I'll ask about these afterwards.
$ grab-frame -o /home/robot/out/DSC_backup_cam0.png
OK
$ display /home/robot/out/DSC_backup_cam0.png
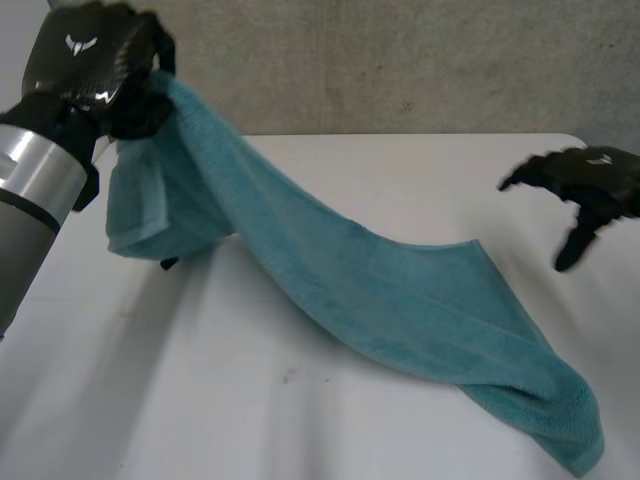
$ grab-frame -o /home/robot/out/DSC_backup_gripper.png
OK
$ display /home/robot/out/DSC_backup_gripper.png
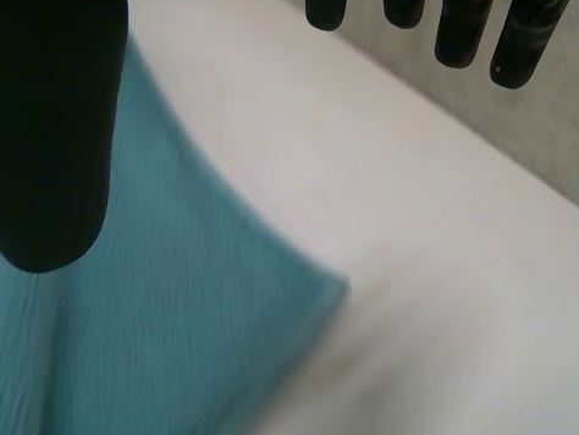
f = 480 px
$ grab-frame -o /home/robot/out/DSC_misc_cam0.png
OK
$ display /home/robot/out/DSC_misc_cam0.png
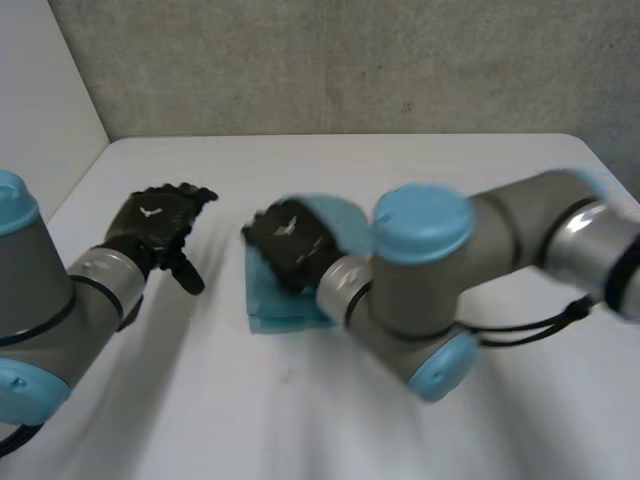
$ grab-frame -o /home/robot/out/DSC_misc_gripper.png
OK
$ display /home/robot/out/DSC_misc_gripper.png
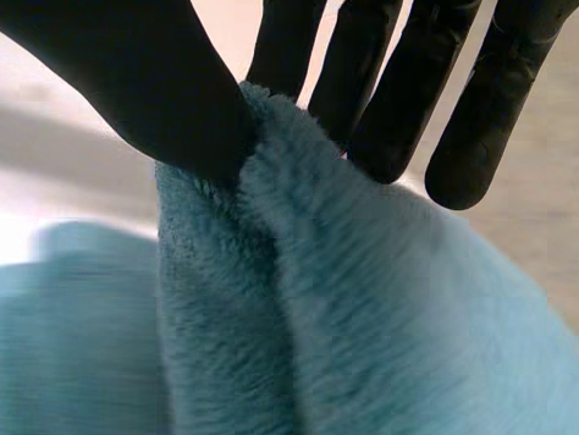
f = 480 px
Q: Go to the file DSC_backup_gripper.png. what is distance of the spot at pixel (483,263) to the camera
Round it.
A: Around 51 cm
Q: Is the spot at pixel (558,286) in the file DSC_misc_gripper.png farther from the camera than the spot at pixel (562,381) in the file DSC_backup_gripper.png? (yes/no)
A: Yes
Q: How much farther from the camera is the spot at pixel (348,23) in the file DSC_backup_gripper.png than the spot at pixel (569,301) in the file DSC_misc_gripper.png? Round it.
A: 17 cm
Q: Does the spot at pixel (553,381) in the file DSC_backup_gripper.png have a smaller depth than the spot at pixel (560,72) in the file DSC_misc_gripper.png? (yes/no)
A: Yes
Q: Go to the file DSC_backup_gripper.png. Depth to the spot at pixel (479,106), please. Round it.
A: Around 66 cm
